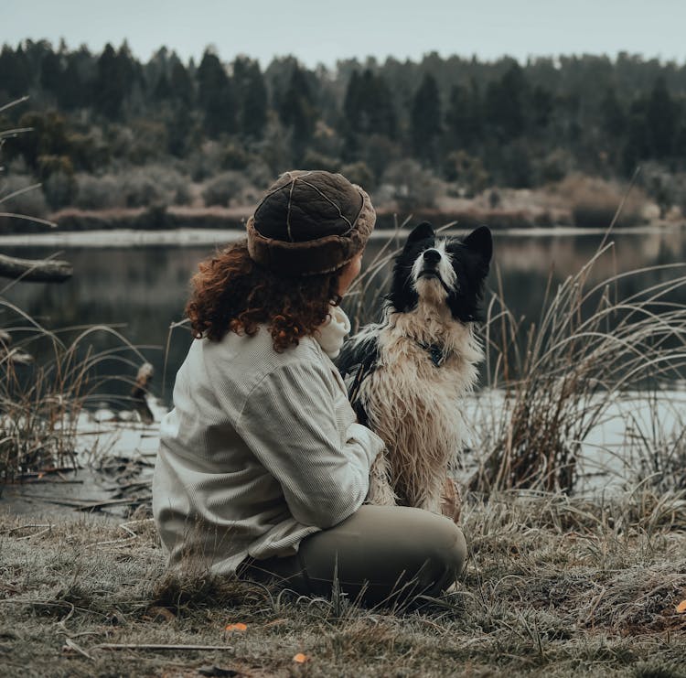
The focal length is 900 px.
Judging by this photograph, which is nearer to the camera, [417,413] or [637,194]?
[417,413]

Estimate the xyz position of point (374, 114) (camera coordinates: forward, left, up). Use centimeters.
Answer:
(5212, -182, 1295)

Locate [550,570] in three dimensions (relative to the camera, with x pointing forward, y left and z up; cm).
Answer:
(334, -77, -86)

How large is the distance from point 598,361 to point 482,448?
2.73 ft

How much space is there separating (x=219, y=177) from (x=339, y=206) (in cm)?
3531

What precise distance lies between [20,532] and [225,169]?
37401mm

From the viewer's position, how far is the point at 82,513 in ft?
14.9

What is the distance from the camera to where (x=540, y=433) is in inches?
202

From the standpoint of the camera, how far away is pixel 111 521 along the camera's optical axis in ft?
14.5

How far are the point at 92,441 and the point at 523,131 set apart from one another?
167 ft

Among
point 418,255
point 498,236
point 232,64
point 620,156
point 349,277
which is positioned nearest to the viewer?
point 349,277

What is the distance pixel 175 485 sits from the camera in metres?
2.63

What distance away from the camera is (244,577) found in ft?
8.82

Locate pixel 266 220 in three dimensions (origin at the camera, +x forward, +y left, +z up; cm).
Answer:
(251, 21, 33)

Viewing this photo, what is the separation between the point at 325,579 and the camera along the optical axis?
2637 millimetres

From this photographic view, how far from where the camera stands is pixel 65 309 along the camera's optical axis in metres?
15.2

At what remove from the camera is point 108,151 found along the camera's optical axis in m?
38.5

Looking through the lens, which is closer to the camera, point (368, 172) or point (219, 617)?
point (219, 617)

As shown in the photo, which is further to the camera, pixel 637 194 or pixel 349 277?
pixel 637 194

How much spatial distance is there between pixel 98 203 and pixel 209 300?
31468 millimetres

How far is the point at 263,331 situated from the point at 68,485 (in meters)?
3.28

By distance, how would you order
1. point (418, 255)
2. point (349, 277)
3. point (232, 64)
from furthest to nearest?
1. point (232, 64)
2. point (418, 255)
3. point (349, 277)

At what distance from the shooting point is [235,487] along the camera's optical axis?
257 centimetres
